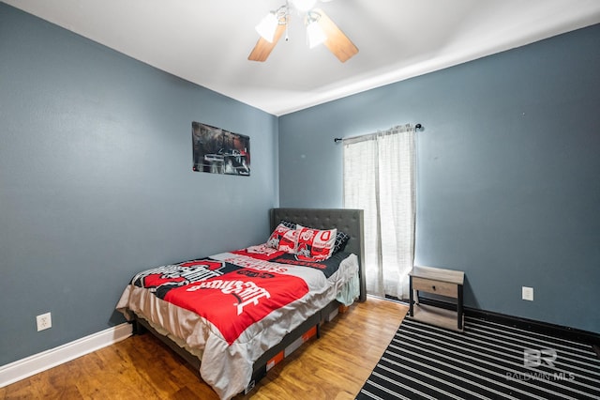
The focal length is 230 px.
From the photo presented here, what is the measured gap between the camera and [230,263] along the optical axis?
8.25 ft

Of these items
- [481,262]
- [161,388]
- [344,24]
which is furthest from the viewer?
[481,262]

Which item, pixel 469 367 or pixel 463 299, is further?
pixel 463 299

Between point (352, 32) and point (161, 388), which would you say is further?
point (352, 32)

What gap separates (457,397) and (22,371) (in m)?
3.02

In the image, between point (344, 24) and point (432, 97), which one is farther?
point (432, 97)

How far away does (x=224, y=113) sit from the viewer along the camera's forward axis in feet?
10.3

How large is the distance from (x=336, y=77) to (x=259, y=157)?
160 cm

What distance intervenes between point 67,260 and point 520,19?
4176 mm

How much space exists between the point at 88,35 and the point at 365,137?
9.55ft

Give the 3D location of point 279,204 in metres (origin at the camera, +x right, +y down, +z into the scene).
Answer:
(-0.34, 0.07, 4.00)

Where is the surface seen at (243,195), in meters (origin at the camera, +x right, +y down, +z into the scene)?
(-0.82, -0.06, 3.39)

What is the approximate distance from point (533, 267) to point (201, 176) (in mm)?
3574

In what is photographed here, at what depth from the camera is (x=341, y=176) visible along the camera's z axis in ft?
10.8

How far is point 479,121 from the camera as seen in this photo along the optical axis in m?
2.40

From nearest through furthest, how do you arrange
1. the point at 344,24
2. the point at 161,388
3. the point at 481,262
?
1. the point at 161,388
2. the point at 344,24
3. the point at 481,262

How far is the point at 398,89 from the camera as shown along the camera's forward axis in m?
2.84

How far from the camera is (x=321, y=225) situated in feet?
10.9

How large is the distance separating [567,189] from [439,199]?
98 centimetres

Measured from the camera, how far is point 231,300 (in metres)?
1.58

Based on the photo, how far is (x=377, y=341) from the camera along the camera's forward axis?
2.11m

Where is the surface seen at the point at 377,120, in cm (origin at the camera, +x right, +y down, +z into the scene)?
(99, -101, 299)

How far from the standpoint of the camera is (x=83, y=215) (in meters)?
2.00
